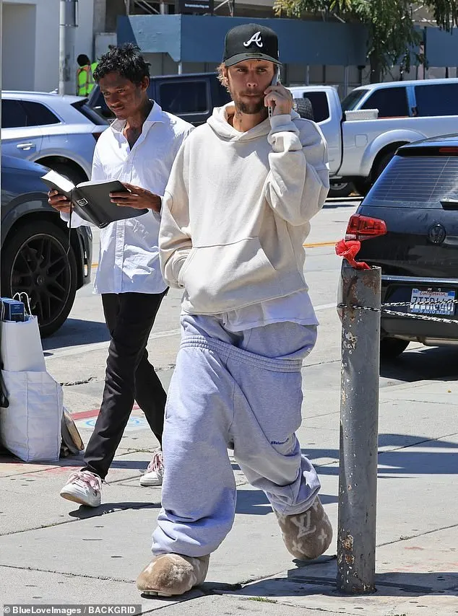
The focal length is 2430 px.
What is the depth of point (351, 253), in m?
8.352
